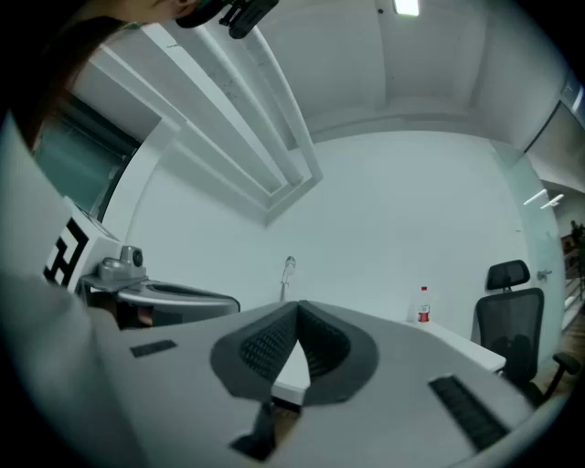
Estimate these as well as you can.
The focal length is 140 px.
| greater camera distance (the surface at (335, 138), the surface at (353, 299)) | the surface at (335, 138) |
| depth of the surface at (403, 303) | 65.8 centimetres |
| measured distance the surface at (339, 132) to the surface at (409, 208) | 121.3 centimetres |
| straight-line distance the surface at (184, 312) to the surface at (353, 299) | 91.6 centimetres |
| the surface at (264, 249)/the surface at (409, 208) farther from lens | the surface at (264, 249) |
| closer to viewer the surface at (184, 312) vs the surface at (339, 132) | the surface at (184, 312) |
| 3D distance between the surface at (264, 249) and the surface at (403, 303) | 107.9 centimetres |
